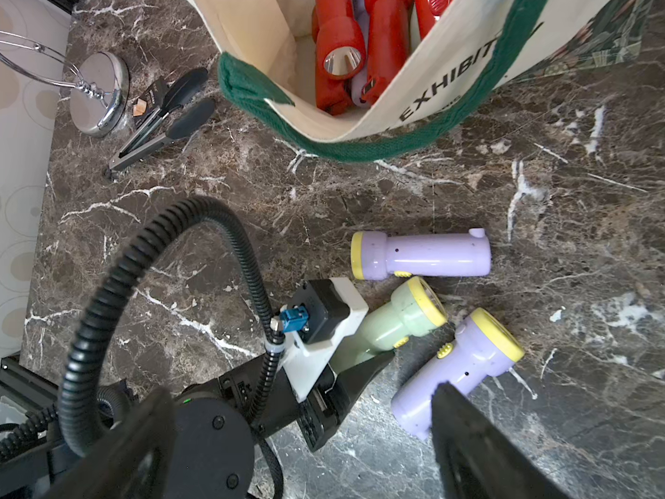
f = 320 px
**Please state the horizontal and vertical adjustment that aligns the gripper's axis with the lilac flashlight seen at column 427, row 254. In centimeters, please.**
Right by 11.2cm, down by 6.5cm.

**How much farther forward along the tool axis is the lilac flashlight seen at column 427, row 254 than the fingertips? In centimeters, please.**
18.4cm.

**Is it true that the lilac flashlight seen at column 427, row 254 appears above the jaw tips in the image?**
Yes.

